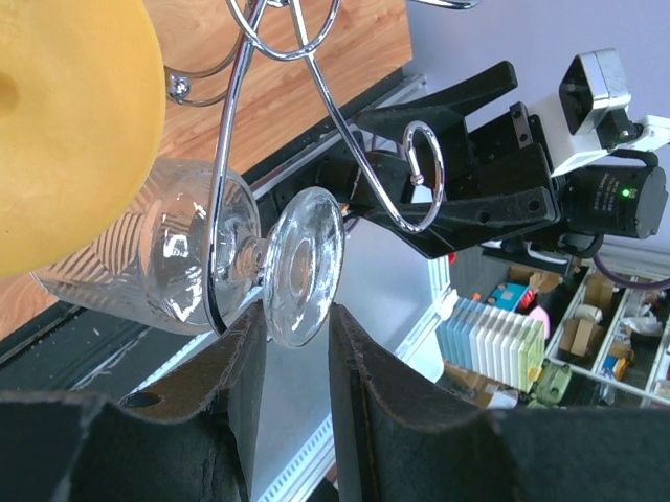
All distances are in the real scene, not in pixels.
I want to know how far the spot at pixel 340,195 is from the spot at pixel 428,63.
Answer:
Roughly 34.5 centimetres in a straight line.
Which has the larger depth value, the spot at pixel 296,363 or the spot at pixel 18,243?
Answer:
It would be the spot at pixel 296,363.
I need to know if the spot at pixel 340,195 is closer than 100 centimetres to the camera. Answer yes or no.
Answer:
yes
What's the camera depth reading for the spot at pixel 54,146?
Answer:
Depth: 9.4 centimetres.
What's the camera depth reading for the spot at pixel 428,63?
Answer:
I'd estimate 80.2 centimetres.
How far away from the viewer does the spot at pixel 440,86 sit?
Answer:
Depth: 81.9 centimetres.
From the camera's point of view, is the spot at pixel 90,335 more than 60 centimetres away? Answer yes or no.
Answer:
no
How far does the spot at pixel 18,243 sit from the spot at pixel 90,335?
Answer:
It's about 40.6 centimetres.
